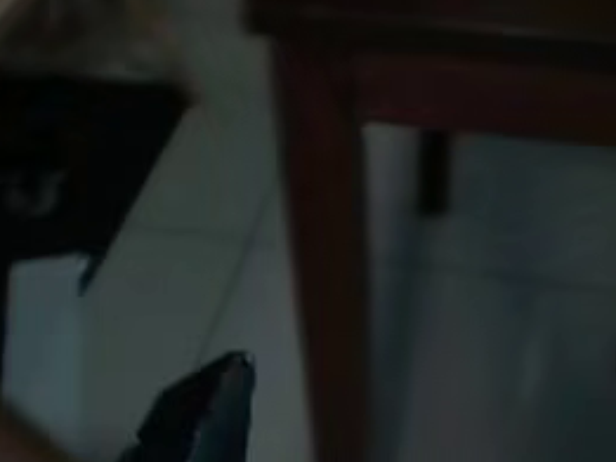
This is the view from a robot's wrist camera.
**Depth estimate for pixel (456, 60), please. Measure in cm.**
43.0 centimeters

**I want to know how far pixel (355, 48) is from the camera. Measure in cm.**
44.0 centimeters

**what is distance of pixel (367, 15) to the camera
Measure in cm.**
43.0 centimeters

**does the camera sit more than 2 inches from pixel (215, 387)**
yes

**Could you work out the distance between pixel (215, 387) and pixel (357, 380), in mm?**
549 millimeters

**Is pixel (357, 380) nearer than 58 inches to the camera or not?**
yes

